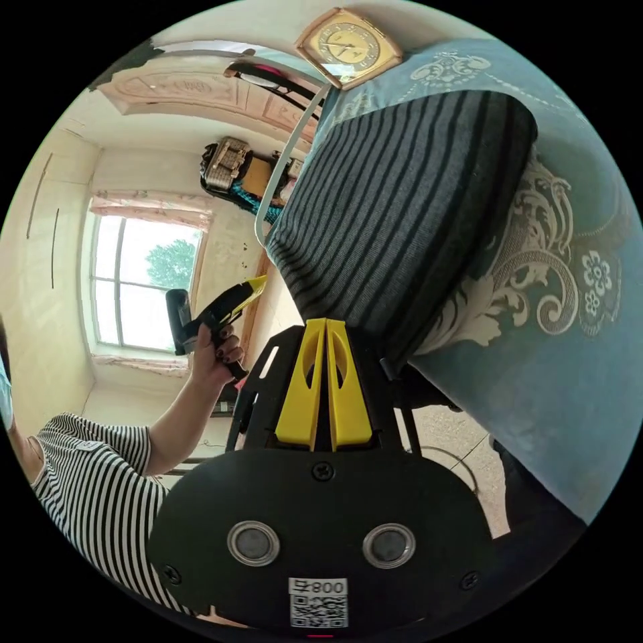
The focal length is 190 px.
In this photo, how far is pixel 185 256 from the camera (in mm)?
2365

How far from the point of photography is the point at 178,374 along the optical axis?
292.9 cm

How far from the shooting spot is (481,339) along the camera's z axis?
149 mm

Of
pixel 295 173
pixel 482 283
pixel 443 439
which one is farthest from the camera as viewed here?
pixel 295 173

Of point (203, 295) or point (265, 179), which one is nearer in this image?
point (265, 179)

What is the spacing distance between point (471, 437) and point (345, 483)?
0.897m

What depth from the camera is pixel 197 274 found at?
253.9cm

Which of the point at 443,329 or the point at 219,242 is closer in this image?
the point at 443,329

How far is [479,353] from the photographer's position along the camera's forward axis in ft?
0.489

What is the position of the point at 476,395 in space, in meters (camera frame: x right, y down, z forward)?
(0.156, 0.071, 0.150)

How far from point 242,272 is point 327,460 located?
327.4 centimetres

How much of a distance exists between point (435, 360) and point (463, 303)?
7.0cm

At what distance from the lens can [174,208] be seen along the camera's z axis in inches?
70.53

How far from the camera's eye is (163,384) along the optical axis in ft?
9.261

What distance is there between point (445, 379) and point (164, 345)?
4.273 m

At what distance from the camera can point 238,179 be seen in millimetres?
1582

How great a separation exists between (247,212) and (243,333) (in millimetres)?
2088

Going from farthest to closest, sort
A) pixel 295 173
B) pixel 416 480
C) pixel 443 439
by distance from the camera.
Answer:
pixel 295 173 → pixel 443 439 → pixel 416 480

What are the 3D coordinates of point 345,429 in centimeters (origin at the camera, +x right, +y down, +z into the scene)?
(0.7, 3.7, 6.3)

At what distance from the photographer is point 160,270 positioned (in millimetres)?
2285

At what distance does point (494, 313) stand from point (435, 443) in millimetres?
847

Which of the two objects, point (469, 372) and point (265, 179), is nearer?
point (469, 372)

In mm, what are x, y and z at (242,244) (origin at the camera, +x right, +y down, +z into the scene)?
(-1283, -1285, 2627)
